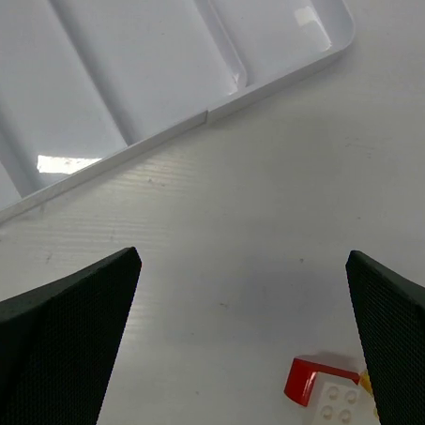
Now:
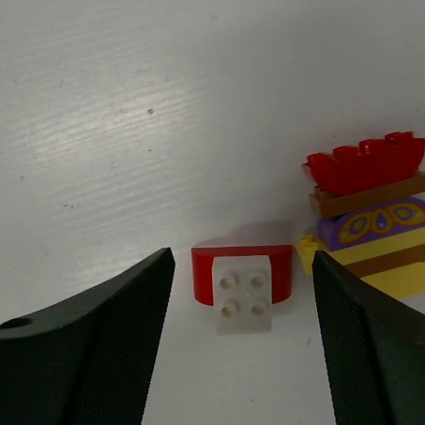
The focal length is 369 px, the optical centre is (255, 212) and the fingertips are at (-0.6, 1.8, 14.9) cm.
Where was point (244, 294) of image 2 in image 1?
[340, 406]
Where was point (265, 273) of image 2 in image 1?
[351, 393]
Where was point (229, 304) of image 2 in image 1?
[327, 410]
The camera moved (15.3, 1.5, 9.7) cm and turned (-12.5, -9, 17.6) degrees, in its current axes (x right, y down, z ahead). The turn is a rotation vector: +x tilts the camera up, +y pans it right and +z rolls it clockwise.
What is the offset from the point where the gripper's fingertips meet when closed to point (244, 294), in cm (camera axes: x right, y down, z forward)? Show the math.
Match in image 1: (340, 406)
Lens distortion: small
With the camera's turn undone = (340, 406) rotated by (12.5, 9, -17.6) degrees = (437, 280)
Shift in x = 437 - 244 = 193 px
Pixels from centre = 437 - 255 = 182 px
Depth = (focal length * move right - pixels from centre * move ahead) / shift = (369 * 15.3 - 182 * 9.7) / 193 = (5645.7 - 1765.4) / 193 = 3880.3 / 193 = 20.1 cm
Right of the camera = (x - centre x) * depth / focal length = (244 - 255) * 20.1 / 369 = -0.6 cm
Down from the camera = (y - centre y) * depth / focal length = (294 - 212) * 20.1 / 369 = 4.5 cm
Offset = (right, down, depth) - fingertips = (-0.6, 4.5, 20.1) - (-0.6, 1.8, 14.9) = (0.0, 2.7, 5.2) cm
Between the fingers? no
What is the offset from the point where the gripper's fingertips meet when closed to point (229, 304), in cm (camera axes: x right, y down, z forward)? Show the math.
Match in image 1: (327, 410)
Lens distortion: small
With the camera's turn undone = (327, 410) rotated by (12.5, 9, -17.6) degrees = (424, 287)
Shift in x = 424 - 229 = 195 px
Pixels from centre = 424 - 255 = 169 px
Depth = (focal length * move right - pixels from centre * move ahead) / shift = (369 * 15.3 - 169 * 9.7) / 195 = (5645.7 - 1639.3) / 195 = 4006.4 / 195 = 20.5 cm
Right of the camera = (x - centre x) * depth / focal length = (229 - 255) * 20.5 / 369 = -1.4 cm
Down from the camera = (y - centre y) * depth / focal length = (304 - 212) * 20.5 / 369 = 5.1 cm
Offset = (right, down, depth) - fingertips = (-1.4, 5.1, 20.5) - (-0.6, 1.8, 14.9) = (-0.8, 3.3, 5.6) cm
Between the fingers? no
